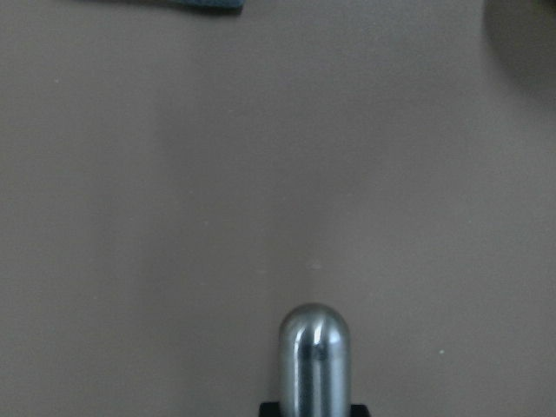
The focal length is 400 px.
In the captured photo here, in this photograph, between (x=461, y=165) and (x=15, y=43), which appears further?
(x=15, y=43)

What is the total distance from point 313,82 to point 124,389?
24.0 centimetres

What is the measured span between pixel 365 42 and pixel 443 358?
19.8cm

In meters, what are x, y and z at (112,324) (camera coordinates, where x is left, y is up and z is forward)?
(0.113, -0.080, 0.272)

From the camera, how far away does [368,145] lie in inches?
9.49

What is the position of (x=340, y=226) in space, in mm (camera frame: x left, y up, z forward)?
(-38, -12, 248)

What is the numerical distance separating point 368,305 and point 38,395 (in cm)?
24.1

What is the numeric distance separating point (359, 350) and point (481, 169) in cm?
13.3

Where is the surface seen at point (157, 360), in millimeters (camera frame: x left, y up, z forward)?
(82, -104, 272)

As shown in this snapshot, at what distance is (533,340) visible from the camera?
0.243m

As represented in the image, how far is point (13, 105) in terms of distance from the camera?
262 millimetres

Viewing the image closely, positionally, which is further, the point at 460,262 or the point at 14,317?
the point at 14,317

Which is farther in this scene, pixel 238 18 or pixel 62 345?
pixel 62 345

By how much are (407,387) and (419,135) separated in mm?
157

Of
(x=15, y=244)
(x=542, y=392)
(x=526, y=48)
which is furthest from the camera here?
(x=15, y=244)

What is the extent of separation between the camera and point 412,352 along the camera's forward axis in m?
0.250

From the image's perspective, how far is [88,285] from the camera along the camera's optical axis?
27.1cm

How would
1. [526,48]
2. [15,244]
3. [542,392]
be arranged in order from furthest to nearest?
[15,244] > [542,392] > [526,48]

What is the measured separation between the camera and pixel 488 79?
0.755 ft

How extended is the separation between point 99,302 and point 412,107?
9.35 inches

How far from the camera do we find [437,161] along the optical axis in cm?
23.8

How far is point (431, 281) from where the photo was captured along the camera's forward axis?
0.245 meters

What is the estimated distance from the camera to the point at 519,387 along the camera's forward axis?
247mm
